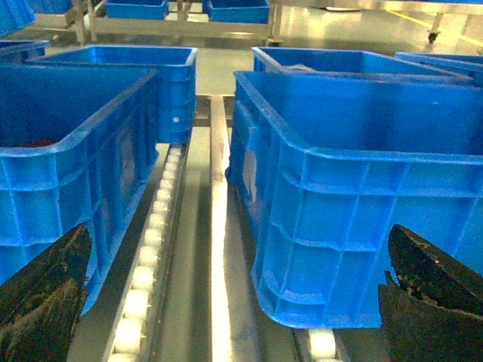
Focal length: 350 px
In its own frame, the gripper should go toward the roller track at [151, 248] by 8 centimetres to the left and 24 centimetres down.
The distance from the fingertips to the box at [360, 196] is 18 centimetres.
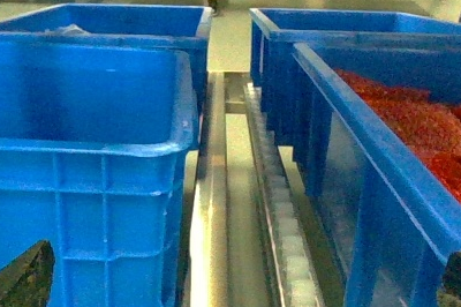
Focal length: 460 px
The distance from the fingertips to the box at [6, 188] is 21 centimetres.
